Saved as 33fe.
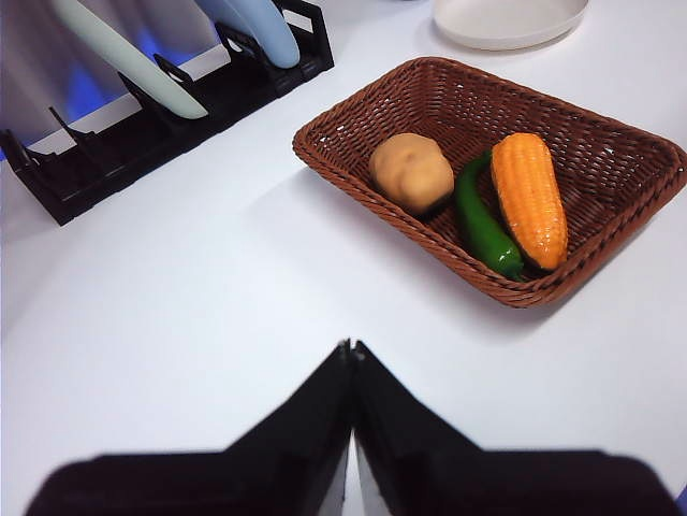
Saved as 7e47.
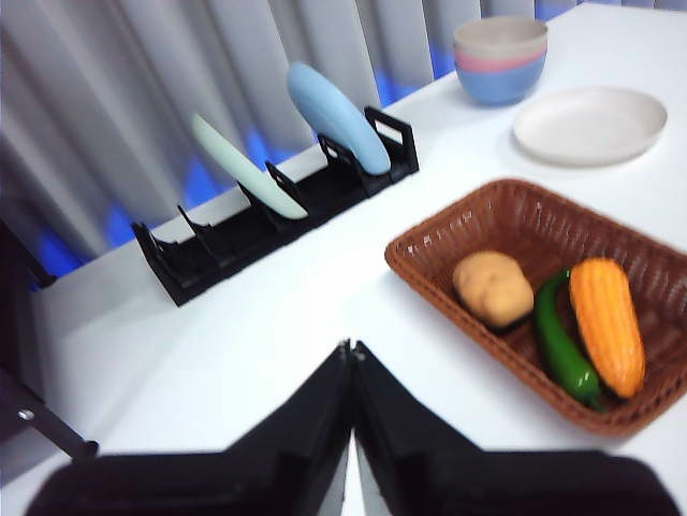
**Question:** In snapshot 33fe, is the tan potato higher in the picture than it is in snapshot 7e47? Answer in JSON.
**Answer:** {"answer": "yes"}

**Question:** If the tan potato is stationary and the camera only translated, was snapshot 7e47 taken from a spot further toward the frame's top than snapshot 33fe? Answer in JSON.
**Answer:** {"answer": "yes"}

